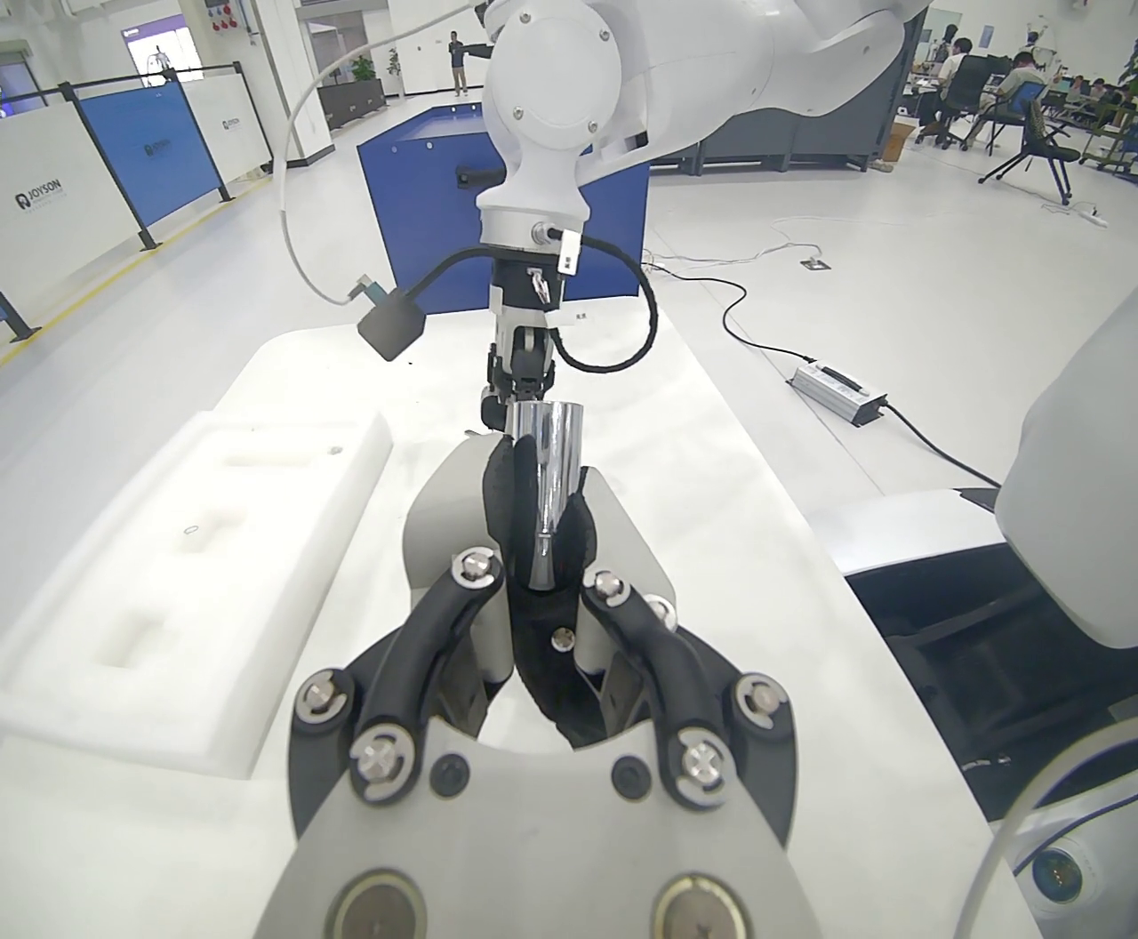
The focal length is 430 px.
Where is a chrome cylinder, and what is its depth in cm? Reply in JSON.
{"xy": [552, 463], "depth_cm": 11.1}
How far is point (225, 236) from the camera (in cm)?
330.4
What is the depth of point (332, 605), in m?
0.310
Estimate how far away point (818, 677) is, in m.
0.252
